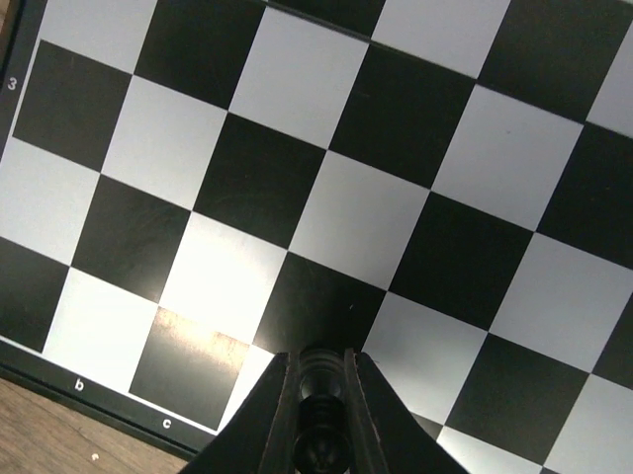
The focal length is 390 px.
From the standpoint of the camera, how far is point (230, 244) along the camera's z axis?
0.117m

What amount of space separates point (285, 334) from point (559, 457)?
0.293 ft

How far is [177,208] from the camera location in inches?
4.62

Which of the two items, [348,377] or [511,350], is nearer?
[348,377]

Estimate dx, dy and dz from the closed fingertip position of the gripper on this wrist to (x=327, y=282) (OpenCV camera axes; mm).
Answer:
(2, -21, 20)

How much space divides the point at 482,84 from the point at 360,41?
0.118ft

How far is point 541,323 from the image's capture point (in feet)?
0.363

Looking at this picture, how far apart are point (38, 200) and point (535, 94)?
0.500ft

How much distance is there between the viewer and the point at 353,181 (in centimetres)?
11.2

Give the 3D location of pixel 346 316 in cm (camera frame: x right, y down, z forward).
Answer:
(1.0, 2.4, 11.5)

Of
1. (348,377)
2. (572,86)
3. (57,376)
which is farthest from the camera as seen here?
(57,376)

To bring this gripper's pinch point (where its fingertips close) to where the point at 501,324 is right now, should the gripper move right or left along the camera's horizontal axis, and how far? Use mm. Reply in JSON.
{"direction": "right", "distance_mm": 53}

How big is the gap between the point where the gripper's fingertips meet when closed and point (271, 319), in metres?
0.028

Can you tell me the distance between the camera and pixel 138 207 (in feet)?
0.389

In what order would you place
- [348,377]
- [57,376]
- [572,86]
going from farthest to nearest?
[57,376] → [572,86] → [348,377]

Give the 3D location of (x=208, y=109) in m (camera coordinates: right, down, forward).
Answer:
(-0.032, -0.038, 0.114)

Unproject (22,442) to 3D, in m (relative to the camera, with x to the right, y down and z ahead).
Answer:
(-0.112, 0.079, 0.147)

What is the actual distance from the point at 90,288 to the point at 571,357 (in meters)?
0.148

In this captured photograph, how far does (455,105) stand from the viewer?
0.107m

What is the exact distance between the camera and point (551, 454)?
0.114 metres

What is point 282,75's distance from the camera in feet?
0.365

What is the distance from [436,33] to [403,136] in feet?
0.098

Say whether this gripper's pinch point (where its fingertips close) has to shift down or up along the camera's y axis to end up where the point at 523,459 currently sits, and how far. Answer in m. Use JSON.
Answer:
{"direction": "down", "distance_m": 0.033}

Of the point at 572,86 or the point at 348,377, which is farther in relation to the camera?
the point at 572,86

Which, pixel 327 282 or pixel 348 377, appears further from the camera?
pixel 327 282

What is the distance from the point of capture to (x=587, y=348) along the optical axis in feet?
0.361

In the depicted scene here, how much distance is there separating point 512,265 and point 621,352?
0.040 m
